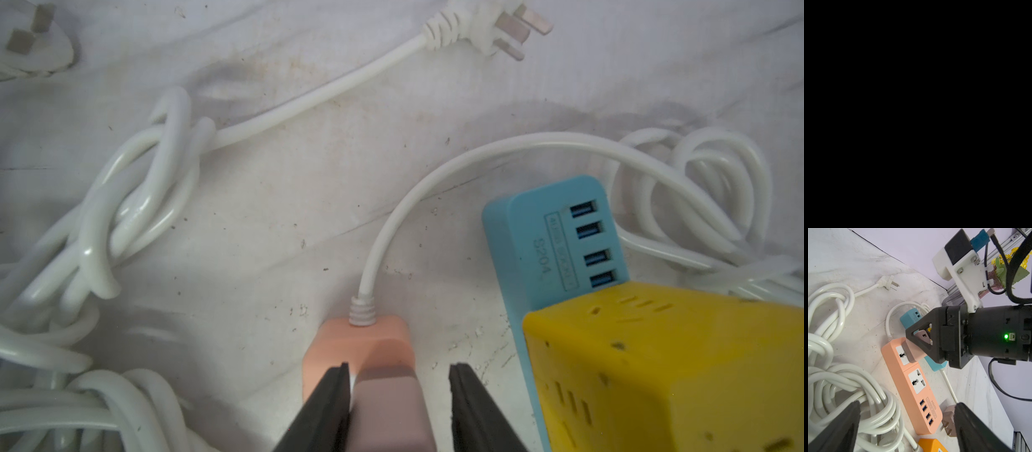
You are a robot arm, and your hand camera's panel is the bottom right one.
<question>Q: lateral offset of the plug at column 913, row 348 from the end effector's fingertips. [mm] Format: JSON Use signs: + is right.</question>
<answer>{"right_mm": 8}</answer>
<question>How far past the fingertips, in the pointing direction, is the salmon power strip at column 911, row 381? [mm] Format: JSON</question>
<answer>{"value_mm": 101}</answer>
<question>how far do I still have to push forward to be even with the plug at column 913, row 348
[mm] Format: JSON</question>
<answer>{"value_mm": 128}</answer>
